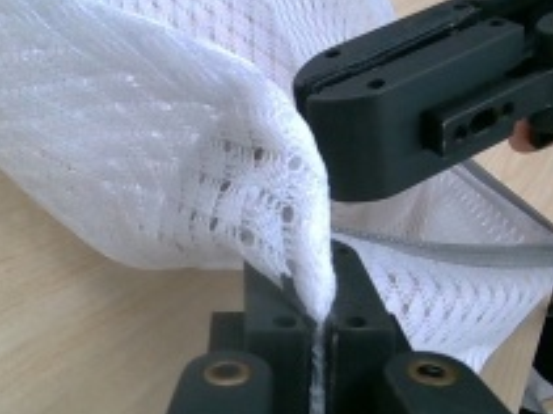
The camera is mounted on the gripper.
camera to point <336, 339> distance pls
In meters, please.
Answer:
0.076 meters
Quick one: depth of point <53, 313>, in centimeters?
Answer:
13.1 centimeters
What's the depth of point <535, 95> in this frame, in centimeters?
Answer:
10.6 centimeters
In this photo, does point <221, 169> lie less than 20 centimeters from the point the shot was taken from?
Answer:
yes
